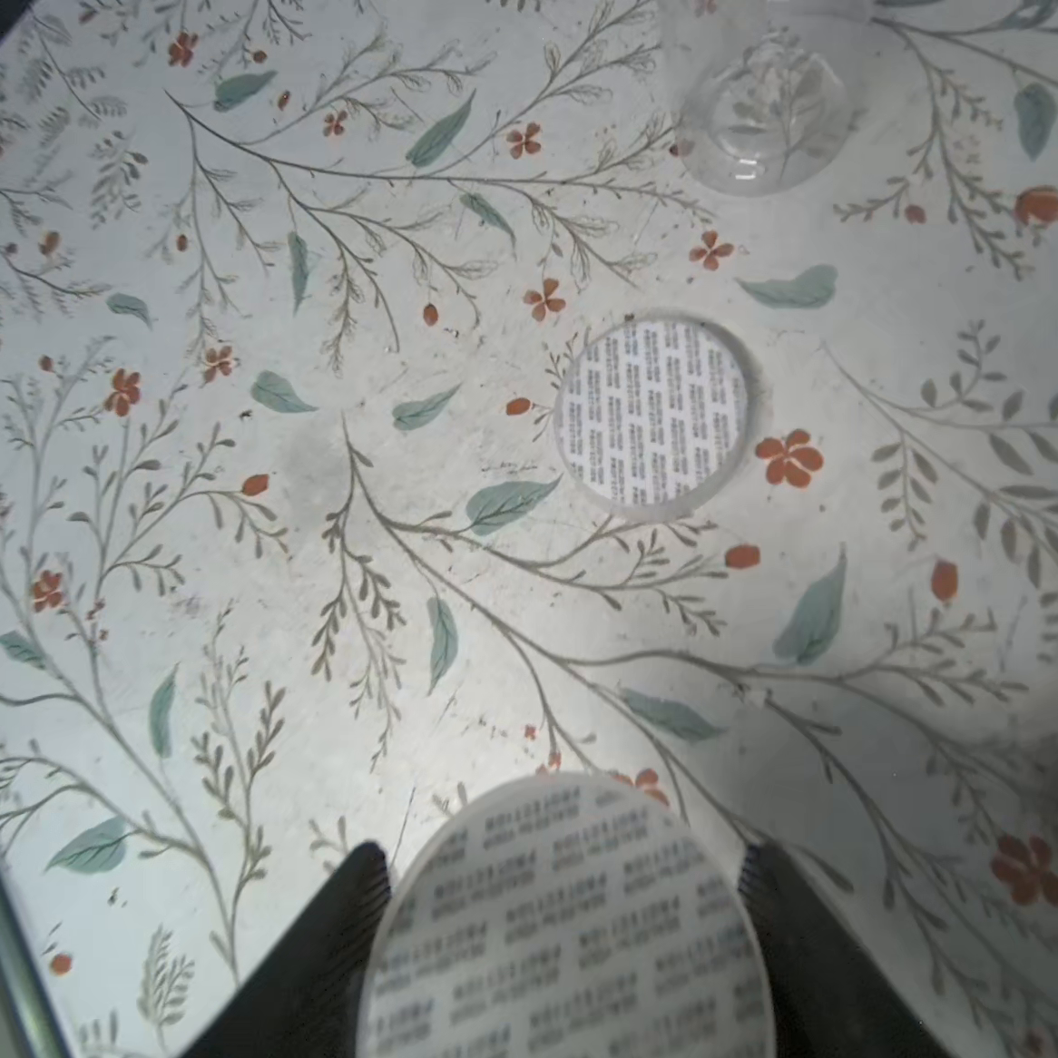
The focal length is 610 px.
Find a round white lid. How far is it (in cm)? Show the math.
Pixel: (570, 954)
Edges: (378, 930), (755, 930)
Apparent size = 755 - 378 = 377 px
Physical size: about 4.8 cm
Depth = focal length * physical size / apparent size = 610 * 4.8 / 377 = 7.8 cm
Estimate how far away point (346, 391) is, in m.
0.218
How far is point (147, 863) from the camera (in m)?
0.196
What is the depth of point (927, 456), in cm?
16.2
